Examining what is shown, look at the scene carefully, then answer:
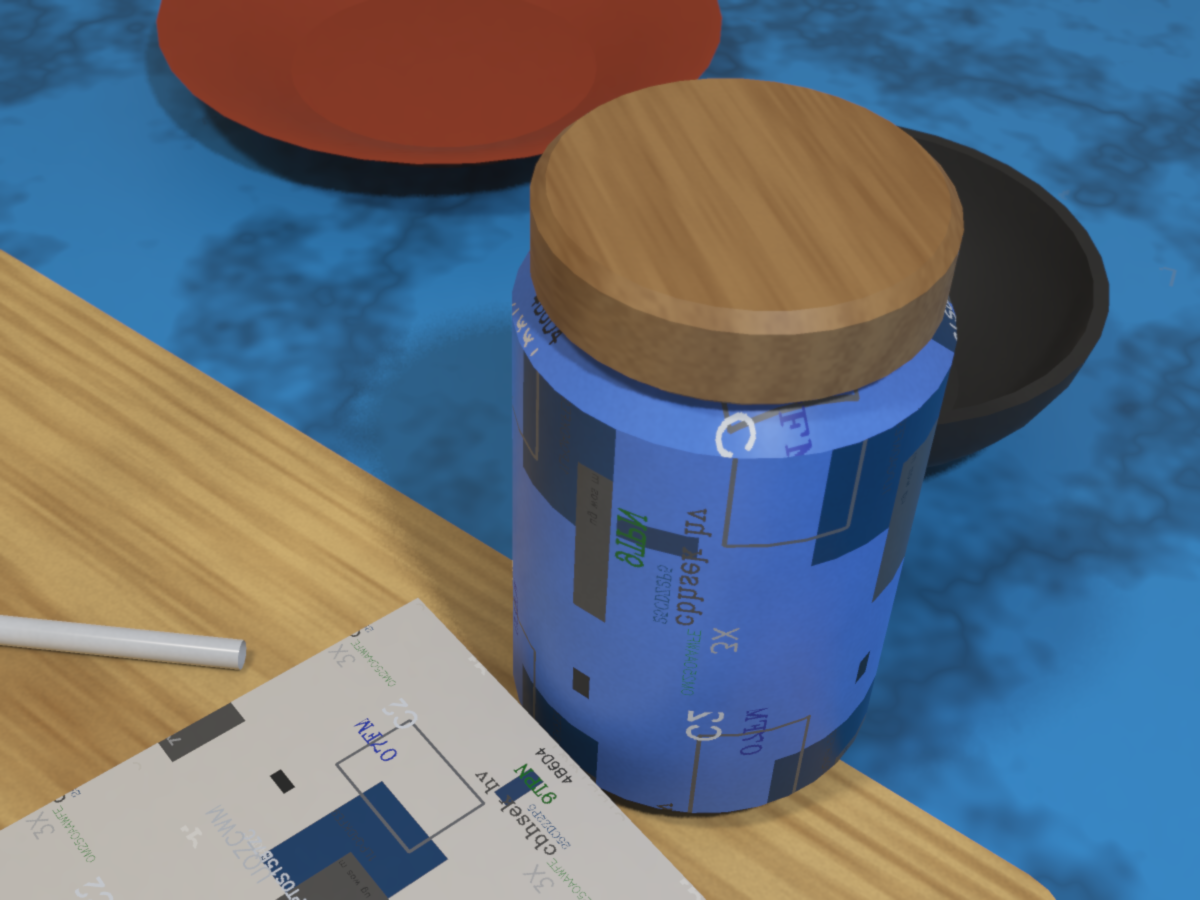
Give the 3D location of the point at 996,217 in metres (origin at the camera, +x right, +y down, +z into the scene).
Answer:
(0.085, -0.050, 0.346)

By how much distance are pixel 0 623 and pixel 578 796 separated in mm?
109

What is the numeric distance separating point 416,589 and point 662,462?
10.2 centimetres

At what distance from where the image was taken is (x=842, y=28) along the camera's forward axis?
45.2 cm

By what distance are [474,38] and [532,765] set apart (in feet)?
0.804

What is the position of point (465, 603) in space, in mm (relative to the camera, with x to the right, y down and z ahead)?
(-24, 28, 294)

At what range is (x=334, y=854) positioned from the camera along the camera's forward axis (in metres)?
0.235

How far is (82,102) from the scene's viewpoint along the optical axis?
1.348 ft

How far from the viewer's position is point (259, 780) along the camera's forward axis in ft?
0.800

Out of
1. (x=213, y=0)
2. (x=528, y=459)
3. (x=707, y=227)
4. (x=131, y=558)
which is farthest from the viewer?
(x=213, y=0)

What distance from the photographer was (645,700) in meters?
0.239

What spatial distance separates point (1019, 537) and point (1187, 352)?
7.5cm

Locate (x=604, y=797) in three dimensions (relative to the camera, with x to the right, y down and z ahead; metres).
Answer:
(0.001, 0.053, 0.244)

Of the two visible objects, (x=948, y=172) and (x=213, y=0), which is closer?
(x=948, y=172)

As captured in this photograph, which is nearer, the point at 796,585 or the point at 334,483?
the point at 796,585

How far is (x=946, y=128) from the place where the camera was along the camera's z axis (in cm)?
41.6

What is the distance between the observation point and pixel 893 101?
0.425 m

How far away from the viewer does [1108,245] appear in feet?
1.251

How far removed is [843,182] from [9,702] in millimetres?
166

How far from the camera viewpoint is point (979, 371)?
33.6 centimetres

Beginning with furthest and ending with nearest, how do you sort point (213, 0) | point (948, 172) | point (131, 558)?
1. point (213, 0)
2. point (948, 172)
3. point (131, 558)

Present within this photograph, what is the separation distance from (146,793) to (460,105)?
0.219m

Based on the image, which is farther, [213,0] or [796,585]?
[213,0]
